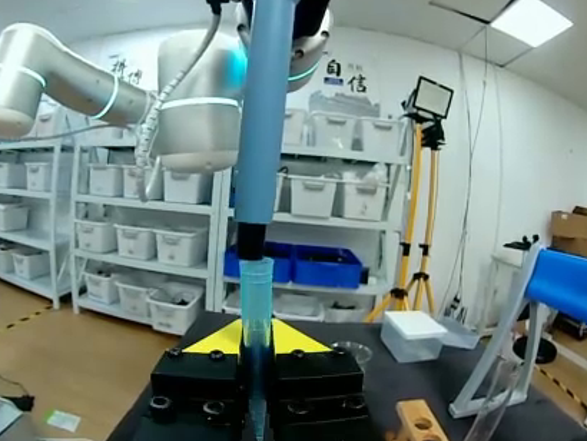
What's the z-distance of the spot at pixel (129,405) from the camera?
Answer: Approx. 1.10 m.
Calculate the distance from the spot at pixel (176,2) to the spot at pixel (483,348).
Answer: Approx. 2.87 m.
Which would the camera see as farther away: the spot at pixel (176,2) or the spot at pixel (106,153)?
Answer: The spot at pixel (106,153).
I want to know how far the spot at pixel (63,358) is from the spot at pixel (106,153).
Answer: Approx. 1.77 m.
